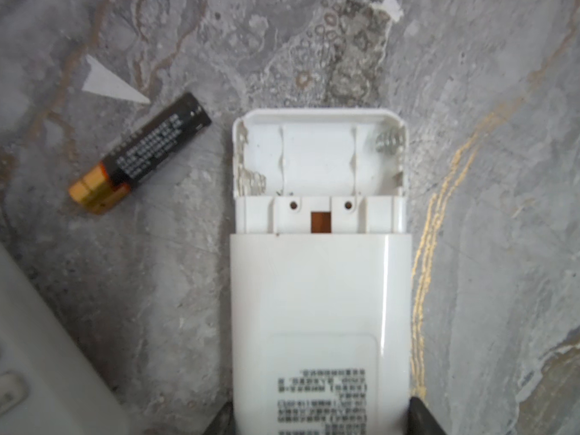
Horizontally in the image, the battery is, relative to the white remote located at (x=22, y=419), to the right.
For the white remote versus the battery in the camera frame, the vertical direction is down.
